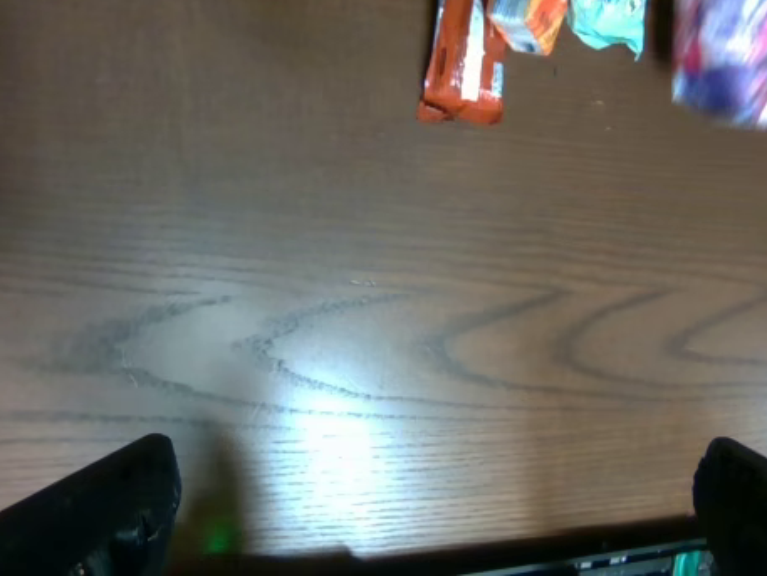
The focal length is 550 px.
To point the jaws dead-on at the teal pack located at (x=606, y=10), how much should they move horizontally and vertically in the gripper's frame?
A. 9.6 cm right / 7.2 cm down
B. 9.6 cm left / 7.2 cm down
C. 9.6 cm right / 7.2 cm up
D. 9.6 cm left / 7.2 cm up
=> C.
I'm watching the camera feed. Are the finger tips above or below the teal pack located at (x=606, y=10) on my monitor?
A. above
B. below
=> B.
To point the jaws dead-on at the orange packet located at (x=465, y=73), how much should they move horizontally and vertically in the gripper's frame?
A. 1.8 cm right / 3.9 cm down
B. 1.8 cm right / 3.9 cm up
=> B.
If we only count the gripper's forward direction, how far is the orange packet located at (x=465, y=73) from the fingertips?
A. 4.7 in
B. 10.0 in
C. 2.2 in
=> B.
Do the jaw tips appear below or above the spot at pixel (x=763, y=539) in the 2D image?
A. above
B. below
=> A.
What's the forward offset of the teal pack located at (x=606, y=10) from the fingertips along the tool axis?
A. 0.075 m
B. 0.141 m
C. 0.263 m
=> C.
